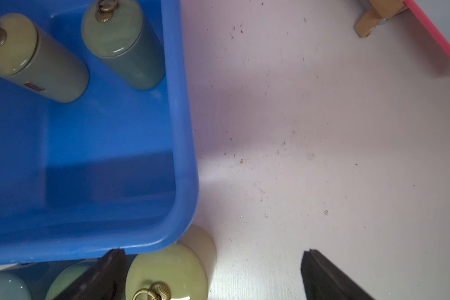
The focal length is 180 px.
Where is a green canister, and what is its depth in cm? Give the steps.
Position in the image: (119, 37)
Endpoints: (98, 57), (152, 28)
Apparent span = sqrt((152 - 98)^2 + (57 - 28)^2) = 61 px
Actual span: about 7.6 cm
Depth = focal length * actual span / apparent span = 180 * 7.6 / 61 = 22.4 cm
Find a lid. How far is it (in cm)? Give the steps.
Position in the image: (114, 16)
Endpoints: (81, 31), (143, 18)
Apparent span = sqrt((143 - 81)^2 + (31 - 18)^2) = 63 px
Actual span: about 7.8 cm
Depth = focal length * actual span / apparent span = 180 * 7.8 / 63 = 22.3 cm
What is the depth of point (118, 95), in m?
0.306
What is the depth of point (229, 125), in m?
0.276
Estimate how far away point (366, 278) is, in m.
0.229
